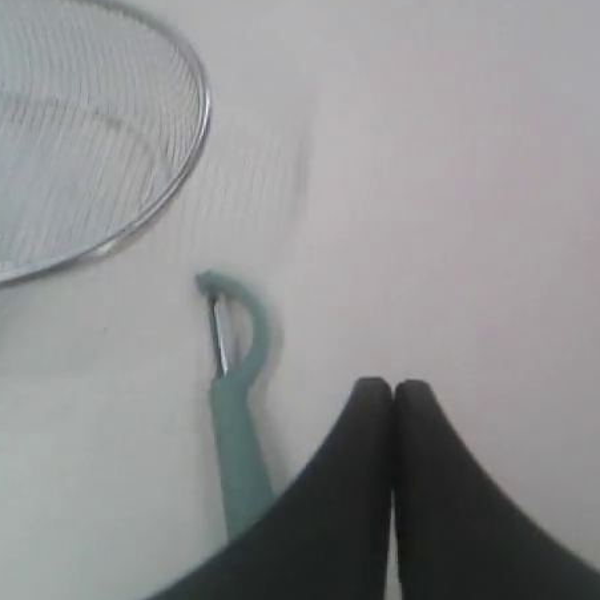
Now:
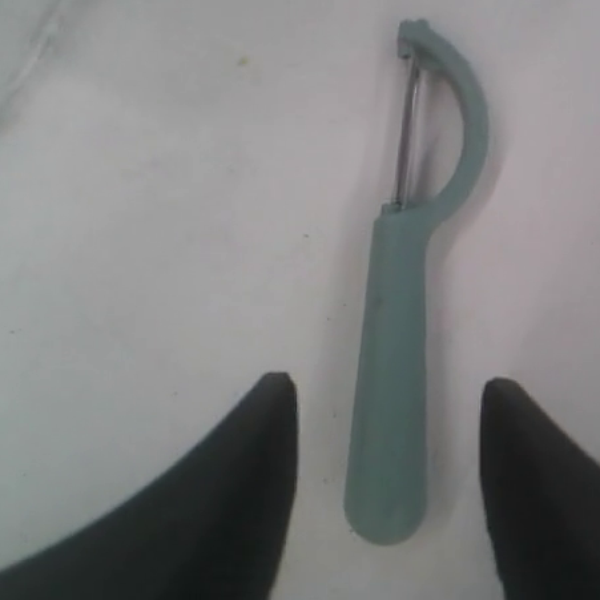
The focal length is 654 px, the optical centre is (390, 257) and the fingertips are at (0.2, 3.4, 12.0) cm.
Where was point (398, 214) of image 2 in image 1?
[222, 380]
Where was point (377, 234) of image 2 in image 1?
[211, 397]
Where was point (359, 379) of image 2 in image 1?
[221, 488]
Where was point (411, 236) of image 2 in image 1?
[234, 389]
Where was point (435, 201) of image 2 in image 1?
[244, 363]
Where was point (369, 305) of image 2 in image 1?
[217, 442]
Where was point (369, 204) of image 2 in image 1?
[204, 385]
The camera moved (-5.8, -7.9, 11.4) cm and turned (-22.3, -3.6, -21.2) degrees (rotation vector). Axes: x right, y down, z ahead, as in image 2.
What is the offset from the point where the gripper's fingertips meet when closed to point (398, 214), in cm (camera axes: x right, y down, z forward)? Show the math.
In image 1: (222, 380)
Lens distortion: small
Corrected for the turn = (222, 380) rotated by (22.3, 3.6, 21.2) degrees = (276, 65)
Parallax in y = 65 - 214 = -149 px
Pixels from centre = 65 - 257 = -192 px
Depth = (focal length * move down - pixels from centre * move ahead) / parallax = (654 * (-7.9) - (-192) * 11.4) / (-149) = (-5166.6 - (-2188.8)) / (-149) = -2977.8 / (-149) = 20.0 cm
Right of the camera = (x - centre x) * depth / focal length = (398 - 390) * 20.0 / 654 = 0.2 cm
Down from the camera = (y - centre y) * depth / focal length = (214 - 257) * 20.0 / 654 = -1.3 cm
From the fingertips = (right, down, depth) - fingertips = (0.2, -1.3, 20.0) - (0.2, 3.4, 12.0) = (0.0, -4.7, 8.0) cm
Would the fingertips close on that exact spot? no
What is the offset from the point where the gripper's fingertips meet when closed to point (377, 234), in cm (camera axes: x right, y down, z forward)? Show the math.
In image 1: (211, 397)
Lens distortion: small
Corrected for the turn = (211, 397) rotated by (22.3, 3.6, 21.2) degrees = (261, 78)
Parallax in y = 78 - 234 = -156 px
Pixels from centre = 78 - 257 = -179 px
Depth = (focal length * move down - pixels from centre * move ahead) / parallax = (654 * (-7.9) - (-179) * 11.4) / (-156) = (-5166.6 - (-2040.6)) / (-156) = -3126 / (-156) = 20.0 cm
Right of the camera = (x - centre x) * depth / focal length = (377 - 390) * 20.0 / 654 = -0.4 cm
Down from the camera = (y - centre y) * depth / focal length = (234 - 257) * 20.0 / 654 = -0.7 cm
From the fingertips = (right, down, depth) - fingertips = (-0.4, -0.7, 20.0) - (0.2, 3.4, 12.0) = (-0.6, -4.1, 8.0) cm
Would the fingertips close on that exact spot? no
